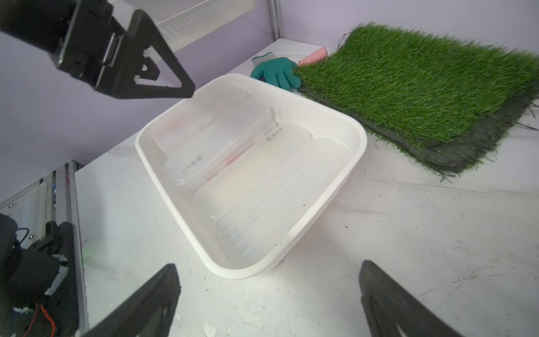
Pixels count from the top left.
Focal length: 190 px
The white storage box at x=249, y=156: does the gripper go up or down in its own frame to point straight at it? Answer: Go down.
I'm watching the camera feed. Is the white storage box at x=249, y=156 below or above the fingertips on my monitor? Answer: In the photo, the white storage box at x=249, y=156 is above the fingertips.
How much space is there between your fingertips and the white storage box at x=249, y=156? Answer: About 24.2 centimeters straight-line.
